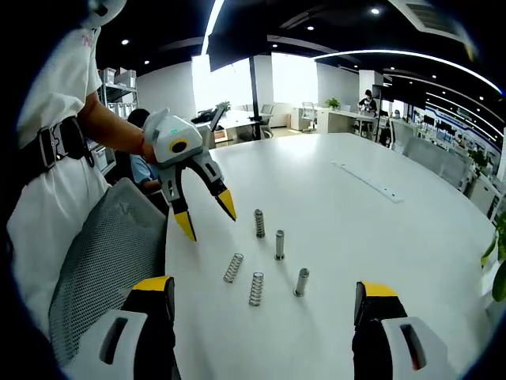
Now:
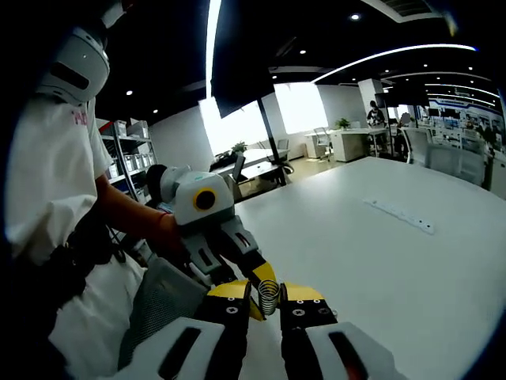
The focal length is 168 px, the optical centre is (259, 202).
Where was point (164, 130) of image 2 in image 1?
[151, 81]
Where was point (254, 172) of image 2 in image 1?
[231, 124]
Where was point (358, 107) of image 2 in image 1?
[353, 92]
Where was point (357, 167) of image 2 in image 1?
[335, 137]
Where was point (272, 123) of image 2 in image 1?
[260, 87]
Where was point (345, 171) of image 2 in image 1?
[322, 138]
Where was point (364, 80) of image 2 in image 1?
[367, 70]
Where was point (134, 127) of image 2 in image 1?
[122, 76]
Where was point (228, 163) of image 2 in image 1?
[208, 119]
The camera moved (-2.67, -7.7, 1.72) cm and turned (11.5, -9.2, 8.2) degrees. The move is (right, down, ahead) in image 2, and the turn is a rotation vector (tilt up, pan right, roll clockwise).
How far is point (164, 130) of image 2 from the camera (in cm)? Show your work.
Match in image 1: (151, 81)
Lens distortion: too large to triangulate
Depth by eye ≈ 359.7 cm
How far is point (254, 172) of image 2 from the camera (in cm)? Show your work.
Match in image 1: (231, 124)
Lens distortion: too large to triangulate
Depth by eye ≈ 102.4 cm
